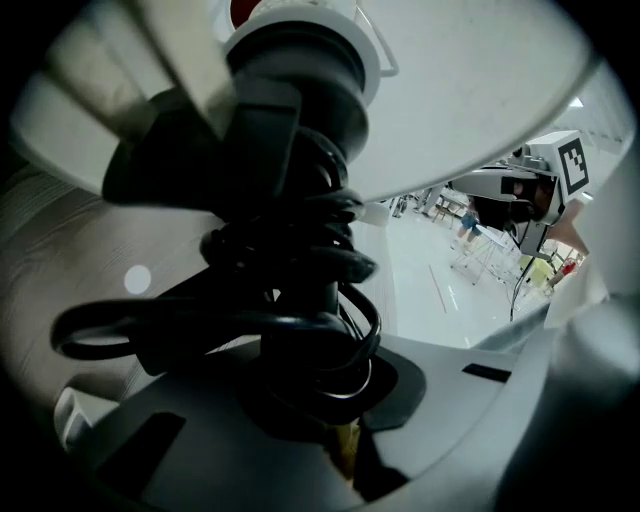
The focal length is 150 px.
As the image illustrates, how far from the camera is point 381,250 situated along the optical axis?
21.50 inches

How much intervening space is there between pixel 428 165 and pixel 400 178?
0.095 ft

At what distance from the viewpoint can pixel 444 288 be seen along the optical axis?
1494 mm

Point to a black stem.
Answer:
[300, 270]

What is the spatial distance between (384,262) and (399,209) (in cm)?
272.6

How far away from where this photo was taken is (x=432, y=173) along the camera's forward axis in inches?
4.12

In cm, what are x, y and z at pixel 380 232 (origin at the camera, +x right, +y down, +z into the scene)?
(26.4, -10.1, 65.1)

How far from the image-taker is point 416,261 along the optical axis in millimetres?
1801

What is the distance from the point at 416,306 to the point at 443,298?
46.0 cm

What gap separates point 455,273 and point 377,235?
2062mm

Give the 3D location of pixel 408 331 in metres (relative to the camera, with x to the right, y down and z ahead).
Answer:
(0.707, 0.627, 1.058)

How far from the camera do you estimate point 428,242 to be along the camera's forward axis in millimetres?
2263

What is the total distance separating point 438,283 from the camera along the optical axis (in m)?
1.547

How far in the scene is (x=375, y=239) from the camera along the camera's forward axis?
1.952 ft

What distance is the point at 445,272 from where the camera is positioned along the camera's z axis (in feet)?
5.691
